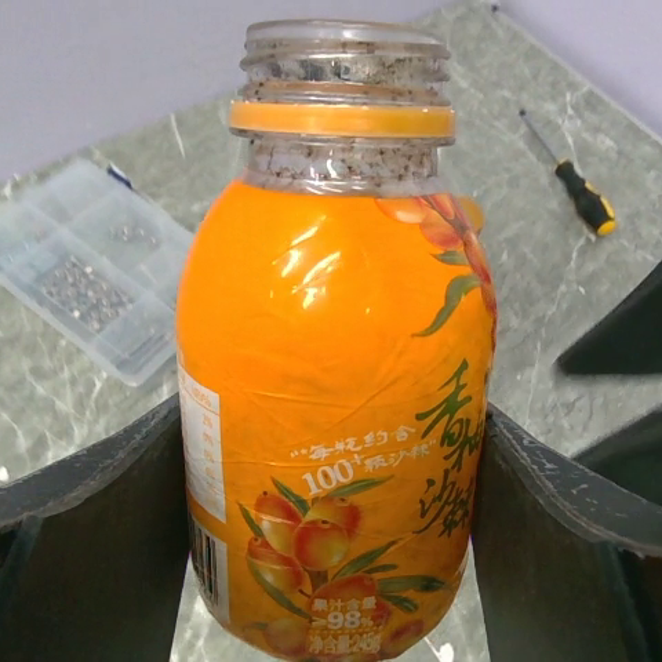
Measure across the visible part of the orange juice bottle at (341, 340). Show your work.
True size: about 5.5 cm
Edge pixels: (178, 337), (492, 344)
Size in pixels = sqrt((492 - 178)^2 + (344 - 337)^2) = 314 px
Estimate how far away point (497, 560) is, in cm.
10.6
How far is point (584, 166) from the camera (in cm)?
69.3
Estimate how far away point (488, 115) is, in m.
0.716
